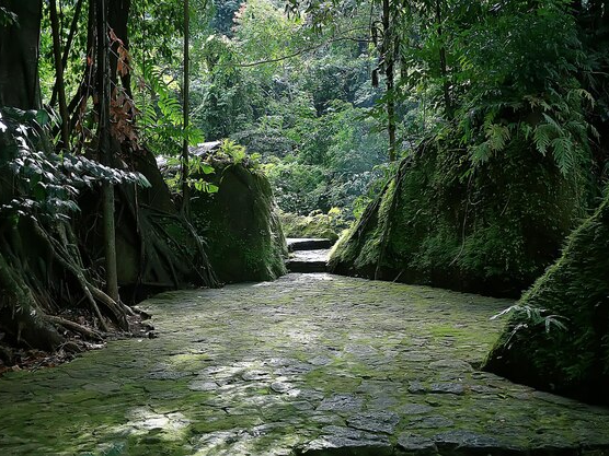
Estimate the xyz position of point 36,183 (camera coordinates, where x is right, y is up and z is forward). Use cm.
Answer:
(-148, 25, 320)

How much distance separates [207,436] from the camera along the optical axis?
8.02 ft

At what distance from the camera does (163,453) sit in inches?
90.1

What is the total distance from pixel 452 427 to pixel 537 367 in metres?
0.79

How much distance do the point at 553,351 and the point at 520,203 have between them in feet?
11.2

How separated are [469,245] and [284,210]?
10426 millimetres

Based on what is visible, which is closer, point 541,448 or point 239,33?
point 541,448

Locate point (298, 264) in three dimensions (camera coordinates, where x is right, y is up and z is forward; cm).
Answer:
(-10, -58, 917)

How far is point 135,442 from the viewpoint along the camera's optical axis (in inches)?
94.0

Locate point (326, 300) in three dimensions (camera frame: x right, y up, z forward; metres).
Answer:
(0.24, -0.78, 6.21)

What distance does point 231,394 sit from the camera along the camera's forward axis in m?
3.04

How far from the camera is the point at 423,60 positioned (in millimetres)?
7942

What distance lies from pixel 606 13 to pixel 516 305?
5.56m

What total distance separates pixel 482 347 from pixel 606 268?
4.02 ft

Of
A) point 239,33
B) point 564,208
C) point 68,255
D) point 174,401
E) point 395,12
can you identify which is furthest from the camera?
point 239,33

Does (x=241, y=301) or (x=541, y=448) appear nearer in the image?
(x=541, y=448)

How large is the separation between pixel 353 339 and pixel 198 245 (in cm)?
357

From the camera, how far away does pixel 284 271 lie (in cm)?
860

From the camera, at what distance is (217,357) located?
3851 mm

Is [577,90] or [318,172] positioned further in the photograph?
[318,172]

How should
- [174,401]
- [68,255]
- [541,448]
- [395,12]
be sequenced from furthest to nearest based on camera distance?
[395,12], [68,255], [174,401], [541,448]

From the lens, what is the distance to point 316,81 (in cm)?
1953

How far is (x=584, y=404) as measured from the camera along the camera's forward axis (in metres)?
2.74
